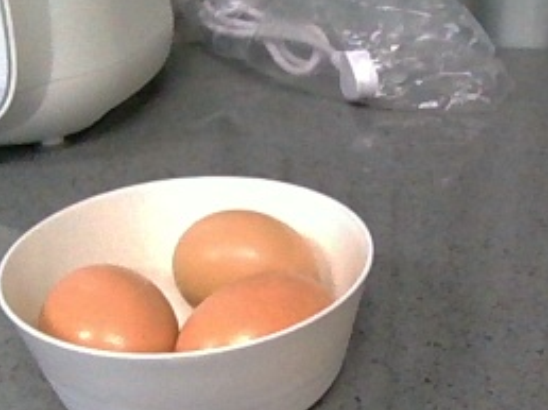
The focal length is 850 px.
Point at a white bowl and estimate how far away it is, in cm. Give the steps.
Position in the image: (228, 396)
Edge pixels: (5, 313), (355, 313)
Size in pixels = 355 − 5 = 350 px
True size ≈ 10.3 cm
Distance from the camera = focal length × true size ÷ size in pixels = 850 × 10.3 ÷ 350 = 25.0 cm
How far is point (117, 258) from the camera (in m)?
0.31
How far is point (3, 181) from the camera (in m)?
0.44
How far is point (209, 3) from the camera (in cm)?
64.9
